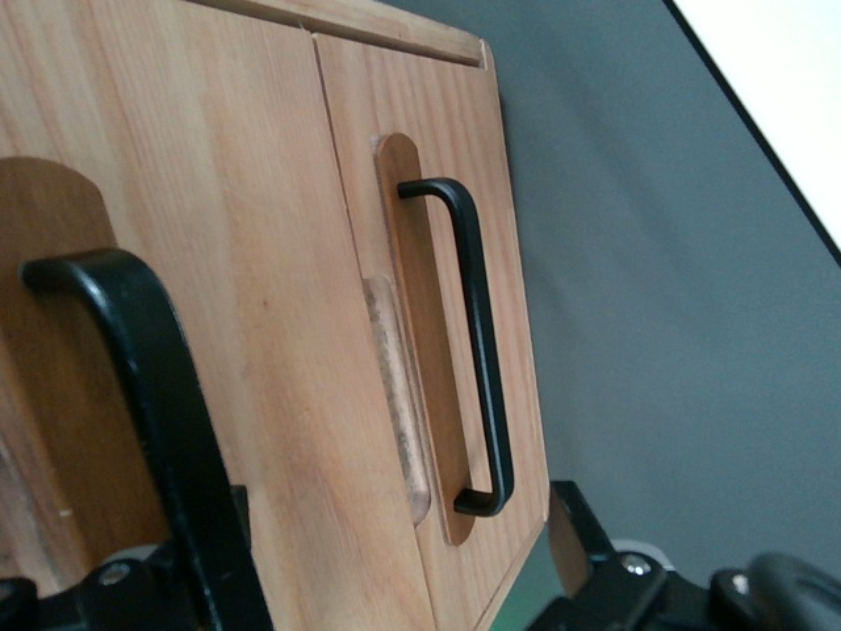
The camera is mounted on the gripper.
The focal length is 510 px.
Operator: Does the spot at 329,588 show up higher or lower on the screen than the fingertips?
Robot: Lower
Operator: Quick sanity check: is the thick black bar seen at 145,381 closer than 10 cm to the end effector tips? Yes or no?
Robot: Yes
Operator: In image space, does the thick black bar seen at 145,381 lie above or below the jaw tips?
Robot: Above
